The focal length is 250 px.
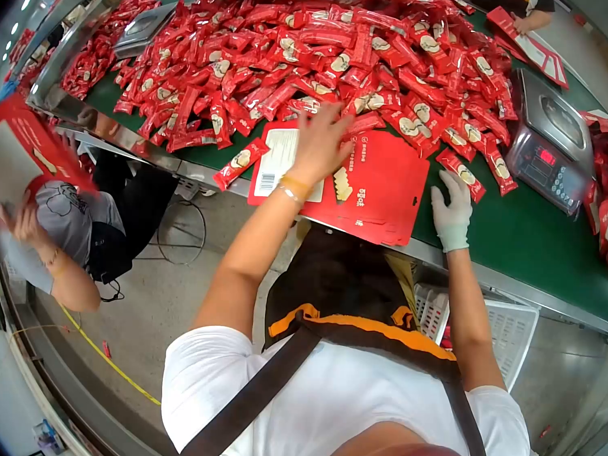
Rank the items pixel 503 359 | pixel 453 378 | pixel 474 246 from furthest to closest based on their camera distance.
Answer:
pixel 503 359 → pixel 474 246 → pixel 453 378

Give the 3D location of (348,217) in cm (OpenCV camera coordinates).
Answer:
(8.9, -2.1, 49.0)

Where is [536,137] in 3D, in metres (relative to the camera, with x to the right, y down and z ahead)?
(0.549, -0.224, 0.365)

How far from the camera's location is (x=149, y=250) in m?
1.299

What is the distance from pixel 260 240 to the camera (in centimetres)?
38.1

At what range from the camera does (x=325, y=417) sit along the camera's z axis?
0.160 metres

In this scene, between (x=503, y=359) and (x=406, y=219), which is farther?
(x=503, y=359)

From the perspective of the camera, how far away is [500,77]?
37.2 cm

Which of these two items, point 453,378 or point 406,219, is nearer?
point 453,378

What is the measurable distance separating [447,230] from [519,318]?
0.794 m

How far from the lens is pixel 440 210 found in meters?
0.413

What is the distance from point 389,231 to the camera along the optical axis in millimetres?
469

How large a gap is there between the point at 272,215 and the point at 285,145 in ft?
0.682

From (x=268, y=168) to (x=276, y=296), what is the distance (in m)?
0.285

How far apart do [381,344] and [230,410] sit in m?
0.184

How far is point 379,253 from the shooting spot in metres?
0.597

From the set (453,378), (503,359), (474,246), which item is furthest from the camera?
(503,359)

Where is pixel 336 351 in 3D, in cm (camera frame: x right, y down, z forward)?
(3.4, 13.3, 24.2)

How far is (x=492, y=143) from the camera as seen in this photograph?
436 millimetres

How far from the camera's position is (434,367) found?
0.229 meters

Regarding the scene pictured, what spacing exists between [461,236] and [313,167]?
11.95 inches

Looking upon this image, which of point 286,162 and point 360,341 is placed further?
point 286,162

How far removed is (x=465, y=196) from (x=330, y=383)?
401 millimetres
